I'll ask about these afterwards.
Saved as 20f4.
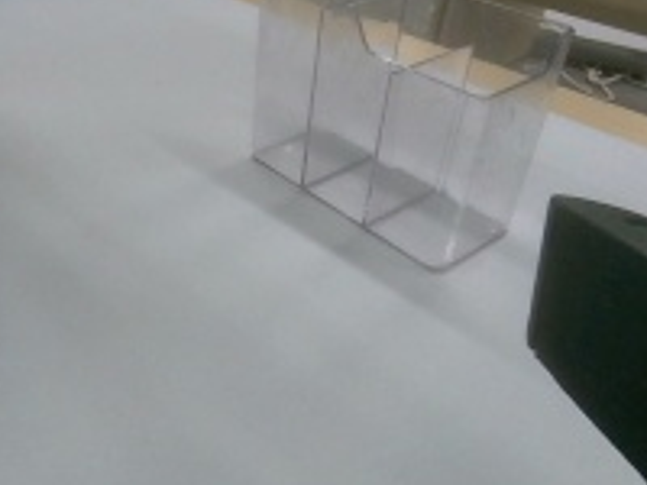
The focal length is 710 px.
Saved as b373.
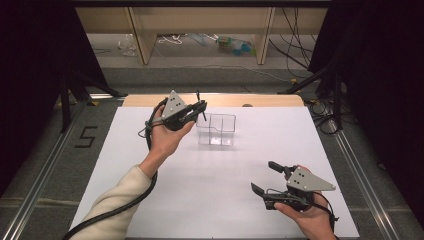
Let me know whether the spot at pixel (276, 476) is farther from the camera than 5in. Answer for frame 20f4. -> Yes.
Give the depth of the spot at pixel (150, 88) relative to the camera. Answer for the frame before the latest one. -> I'd estimate 17.3in.
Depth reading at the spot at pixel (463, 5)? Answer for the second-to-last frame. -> Approximately 12.9in.
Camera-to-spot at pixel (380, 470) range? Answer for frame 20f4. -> I'd estimate 9.5in.
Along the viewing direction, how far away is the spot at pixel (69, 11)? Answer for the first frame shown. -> Somewhere near 21.0in.
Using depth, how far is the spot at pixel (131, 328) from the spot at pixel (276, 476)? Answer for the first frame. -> Estimated: 3.3in.
